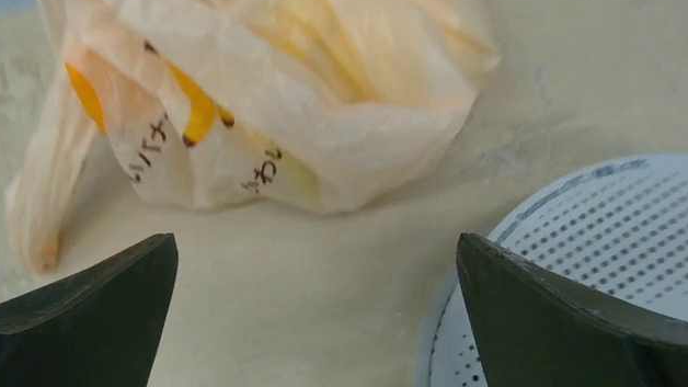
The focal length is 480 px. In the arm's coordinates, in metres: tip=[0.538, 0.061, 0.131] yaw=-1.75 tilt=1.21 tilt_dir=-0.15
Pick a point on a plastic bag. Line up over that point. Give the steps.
Plastic bag: pixel (247, 103)
Spot straight below the gripper: (338, 295)
Offset right in the picture ≈ -0.029 m
Offset up in the picture ≈ 0.063 m
Picture right, in the arm's axes = (cos(yaw), sin(yaw)) = (cos(-1.75), sin(-1.75)) = (-0.178, -0.984)
Picture up, in the arm's axes = (-sin(yaw), cos(yaw)) = (0.984, -0.178)
Move = offset right * picture right + offset up * picture up = -0.029 * (-0.178, -0.984) + 0.063 * (0.984, -0.178) = (0.067, 0.017) m
Target = tip + move = (0.538, 0.061) + (0.067, 0.017) = (0.605, 0.078) m
Length of the move = sqrt(0.067^2 + 0.017^2) = 0.069 m
Lined up before the move (within 0.02 m)? 0.069 >= 0.02, so no
